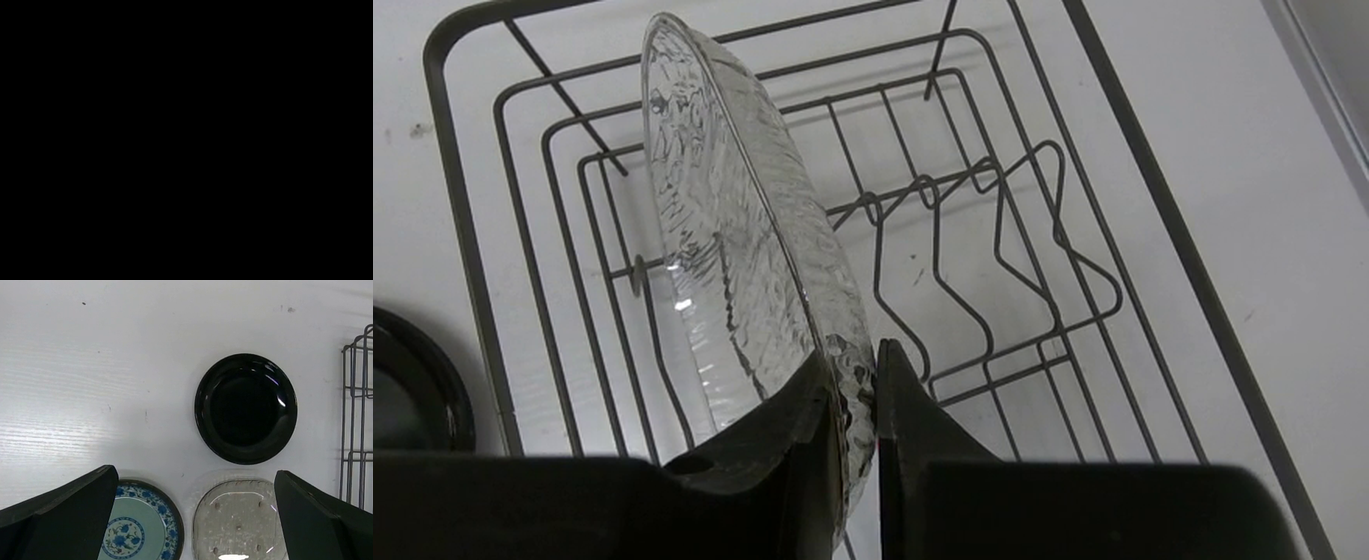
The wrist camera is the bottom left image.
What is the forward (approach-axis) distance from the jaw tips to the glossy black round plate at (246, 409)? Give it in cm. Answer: Approximately 21.2 cm.
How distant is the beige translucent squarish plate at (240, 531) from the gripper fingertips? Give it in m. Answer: Approximately 0.292 m.
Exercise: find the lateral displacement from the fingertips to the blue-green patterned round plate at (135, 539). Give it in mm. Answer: 85 mm left.
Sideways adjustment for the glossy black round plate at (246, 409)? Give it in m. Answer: 0.060 m right.
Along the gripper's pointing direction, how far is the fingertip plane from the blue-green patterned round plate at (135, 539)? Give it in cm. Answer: Approximately 5.7 cm.
